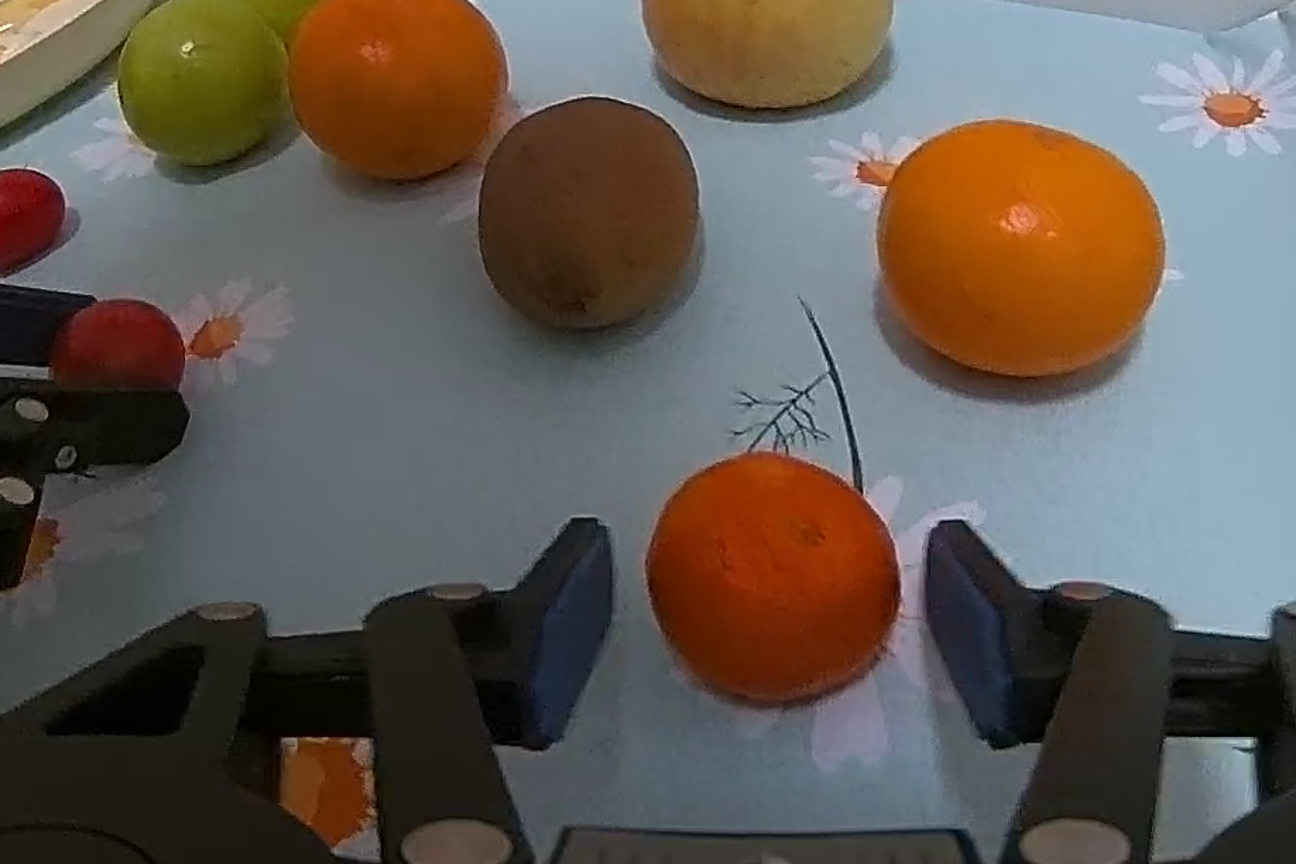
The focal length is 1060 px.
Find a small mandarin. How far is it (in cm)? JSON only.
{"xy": [772, 578], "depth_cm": 14.9}
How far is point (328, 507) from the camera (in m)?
0.196
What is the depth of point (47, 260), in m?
0.265
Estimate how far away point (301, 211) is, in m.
0.275
